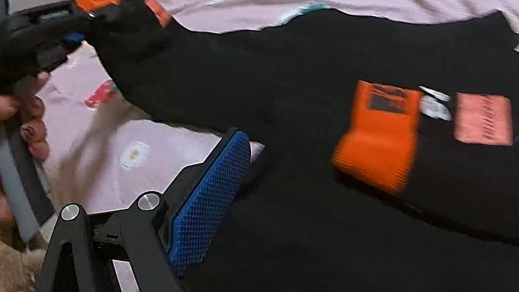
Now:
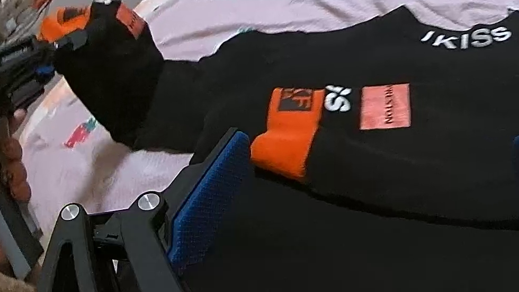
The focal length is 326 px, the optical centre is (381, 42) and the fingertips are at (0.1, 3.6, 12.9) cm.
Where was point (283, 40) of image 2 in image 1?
[366, 24]
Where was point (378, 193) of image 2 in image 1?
[485, 216]
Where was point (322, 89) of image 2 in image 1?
[416, 90]
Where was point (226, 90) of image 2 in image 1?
[298, 73]
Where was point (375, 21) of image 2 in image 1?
[470, 22]
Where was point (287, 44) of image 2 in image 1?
[372, 30]
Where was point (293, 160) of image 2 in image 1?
[388, 170]
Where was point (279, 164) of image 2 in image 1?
[370, 172]
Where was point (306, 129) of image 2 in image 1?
[401, 134]
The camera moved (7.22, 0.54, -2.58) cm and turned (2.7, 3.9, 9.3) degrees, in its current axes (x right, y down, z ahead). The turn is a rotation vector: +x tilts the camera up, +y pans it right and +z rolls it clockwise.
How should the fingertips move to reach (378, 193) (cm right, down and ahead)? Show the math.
Same point in image 1: (485, 216)
Lens distortion: too large to triangulate
Depth by eye ≈ 19.8 cm
Right of the camera ≈ -0.2 cm
Down from the camera ≈ 9.9 cm
Offset = (right, down, depth) − fingertips = (-0.2, 9.9, 19.8) − (0.1, 3.6, 12.9) = (-0.3, 6.3, 6.9) cm
Between the fingers? no
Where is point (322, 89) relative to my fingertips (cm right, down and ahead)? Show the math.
Same point in image 1: (416, 90)
Lens distortion: small
With the camera's turn undone = (416, 90) rotated by (-2.7, -3.9, -9.3) degrees = (402, 101)
Parallax in x = 402 − 322 = 80 px
Pixels from centre = 402 − 381 = 21 px
Depth = (focal length × move right − pixels from centre × move ahead) / parallax = (326 × 7.22 − 21 × (-2.58)) / 80 = (2353.72 − (-54.18)) / 80 = 2407.9 / 80 = 30.1 cm
Right of the camera ≈ -5.6 cm
Down from the camera ≈ 4.4 cm
Offset = (right, down, depth) − fingertips = (-5.6, 4.4, 30.1) − (0.1, 3.6, 12.9) = (-5.7, 0.8, 17.2) cm
Between the fingers? no
